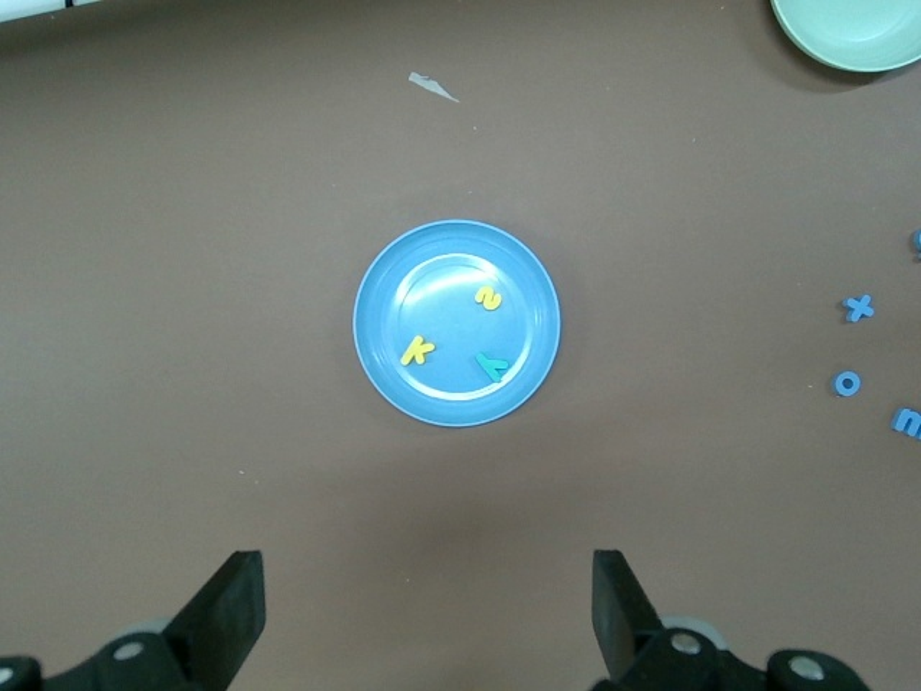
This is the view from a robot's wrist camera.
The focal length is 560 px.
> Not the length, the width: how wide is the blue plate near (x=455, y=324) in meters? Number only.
0.195
